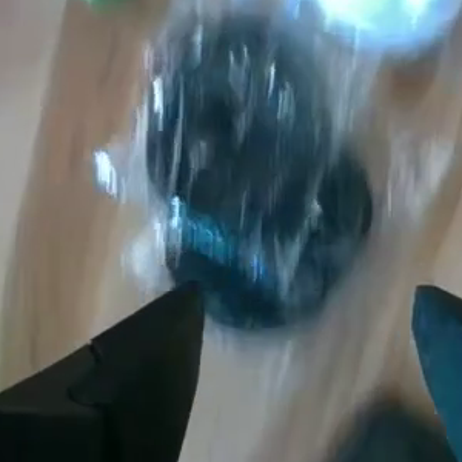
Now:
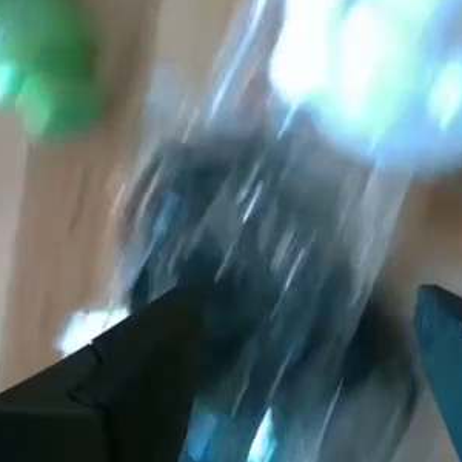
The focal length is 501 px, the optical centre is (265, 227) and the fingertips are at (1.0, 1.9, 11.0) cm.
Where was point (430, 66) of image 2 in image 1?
out of view
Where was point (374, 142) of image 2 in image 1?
[359, 29]
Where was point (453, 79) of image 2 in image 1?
out of view
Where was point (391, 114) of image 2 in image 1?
[374, 8]
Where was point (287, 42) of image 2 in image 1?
out of view
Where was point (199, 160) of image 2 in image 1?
[219, 30]
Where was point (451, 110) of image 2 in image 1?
[419, 9]
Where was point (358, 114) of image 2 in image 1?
[348, 5]
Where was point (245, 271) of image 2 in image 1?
[247, 121]
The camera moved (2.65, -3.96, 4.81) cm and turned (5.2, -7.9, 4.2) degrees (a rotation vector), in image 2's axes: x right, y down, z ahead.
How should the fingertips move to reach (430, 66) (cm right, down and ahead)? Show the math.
In image 1: out of view, so can't triangulate
Depth by eye ≈ 13.5 cm
Right of the camera = (x - centre x) · depth / focal length = (430 - 265) · 13.5 / 501 = 4.4 cm
Down from the camera = (y - centre y) · depth / focal length = (66 - 227) · 13.5 / 501 = -4.3 cm
Offset = (right, down, depth) - fingertips = (4.4, -4.3, 13.5) - (1.0, 1.9, 11.0) = (3.4, -6.2, 2.5) cm
Between the fingers? no
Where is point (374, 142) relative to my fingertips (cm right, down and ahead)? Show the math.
In image 1: (359, 29)
Lens distortion: small
Without the rotation = (359, 29) rotated by (-5.2, 7.9, -4.2) degrees = (415, 65)
Shift in y = 65 - 142 = -77 px
Pixels from centre = 65 - 227 = -162 px
Depth = (focal length · move down - pixels from centre · move ahead) / shift = (501 · (-3.96) - (-162) · 4.81) / (-77) = (-1983.96 - (-779.22)) / (-77) = -1204.74 / (-77) = 15.6 cm
Right of the camera = (x - centre x) · depth / focal length = (374 - 265) · 15.6 / 501 = 3.4 cm
Down from the camera = (y - centre y) · depth / focal length = (142 - 227) · 15.6 / 501 = -2.6 cm
Offset = (right, down, depth) - fingertips = (3.4, -2.6, 15.6) - (1.0, 1.9, 11.0) = (2.4, -4.5, 4.6) cm
Between the fingers? no
